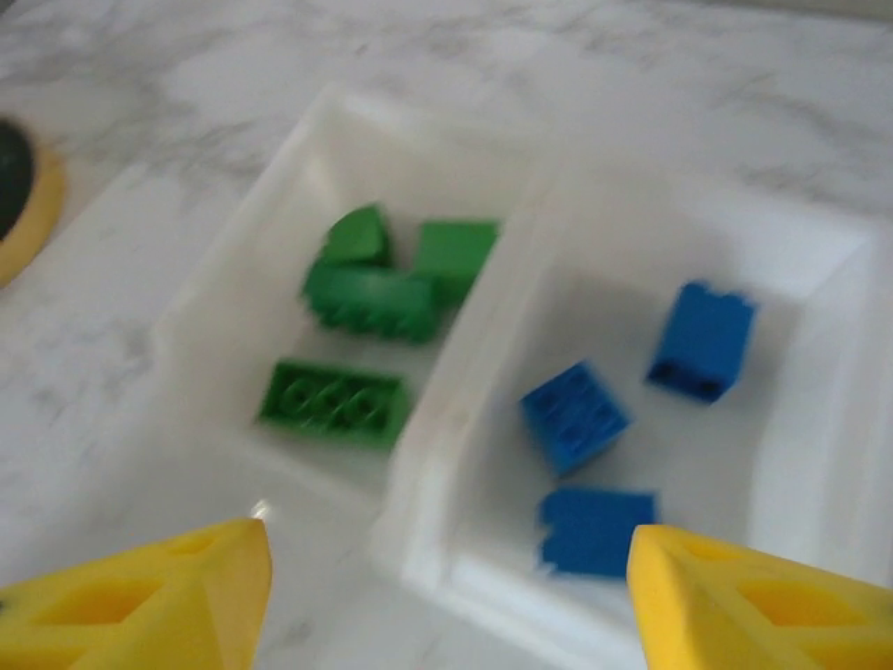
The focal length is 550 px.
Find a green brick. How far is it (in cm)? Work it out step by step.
Location: (357, 237)
Edges: (327, 235), (388, 235)
Size in pixels = 388 - 327 = 61 px
Actual size ≈ 3.1 cm
Distance from the camera = focal length * actual size / size in pixels = 550 * 3.1 / 61 = 28.0 cm
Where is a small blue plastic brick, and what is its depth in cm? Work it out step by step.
Location: (572, 412)
Edges: (551, 380), (597, 454)
Size in pixels = sqrt((597 - 551)^2 + (454 - 380)^2) = 87 px
Actual size ≈ 3.3 cm
Distance from the camera = focal length * actual size / size in pixels = 550 * 3.3 / 87 = 20.9 cm
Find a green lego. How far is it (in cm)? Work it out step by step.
Location: (336, 404)
Edges: (329, 437), (342, 369)
Size in pixels = sqrt((342 - 329)^2 + (437 - 369)^2) = 69 px
Actual size ≈ 3.2 cm
Distance from the camera = focal length * actual size / size in pixels = 550 * 3.2 / 69 = 25.5 cm
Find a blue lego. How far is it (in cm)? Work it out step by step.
Location: (590, 522)
Edges: (593, 574), (600, 491)
Size in pixels = sqrt((600 - 593)^2 + (574 - 491)^2) = 83 px
Actual size ≈ 3.0 cm
Distance from the camera = focal length * actual size / size in pixels = 550 * 3.0 / 83 = 19.9 cm
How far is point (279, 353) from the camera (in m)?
0.279
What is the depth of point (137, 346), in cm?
30.5
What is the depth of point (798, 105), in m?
0.312
